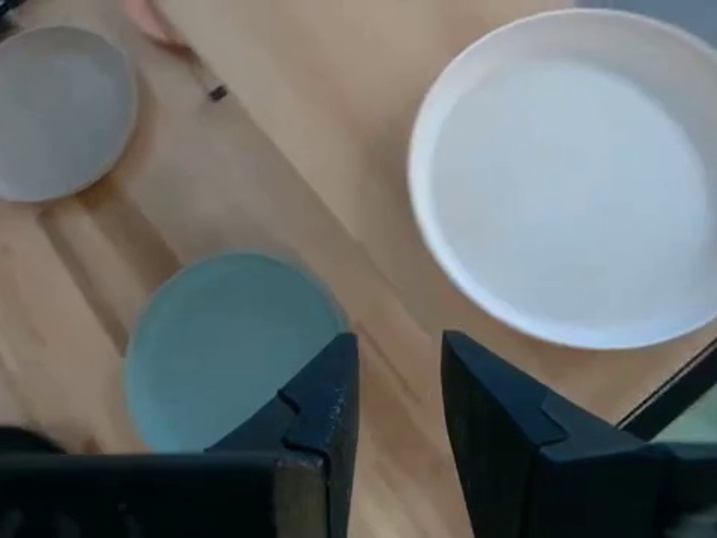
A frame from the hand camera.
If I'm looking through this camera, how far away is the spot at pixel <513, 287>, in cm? Roughly 24.6 cm.
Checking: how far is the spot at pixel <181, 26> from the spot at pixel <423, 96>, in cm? Roughly 16.7 cm.
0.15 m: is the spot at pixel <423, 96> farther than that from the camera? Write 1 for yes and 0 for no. 1
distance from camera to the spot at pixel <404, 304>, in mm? Roughly 263 mm.
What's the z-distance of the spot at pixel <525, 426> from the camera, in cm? Roughly 6.5 cm.
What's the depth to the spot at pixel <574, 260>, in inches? Roughly 10.0 in.
